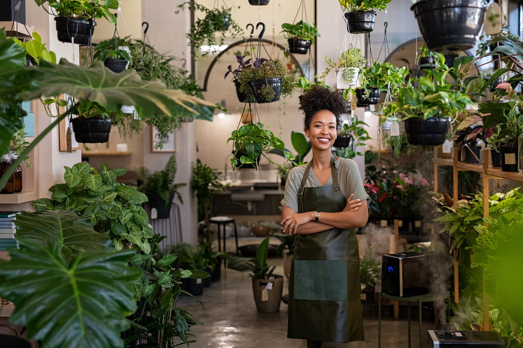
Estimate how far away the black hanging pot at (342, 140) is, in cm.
418.0
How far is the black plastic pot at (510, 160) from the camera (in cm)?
245.5
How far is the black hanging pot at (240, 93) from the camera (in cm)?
338.5
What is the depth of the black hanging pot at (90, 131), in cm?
270.3
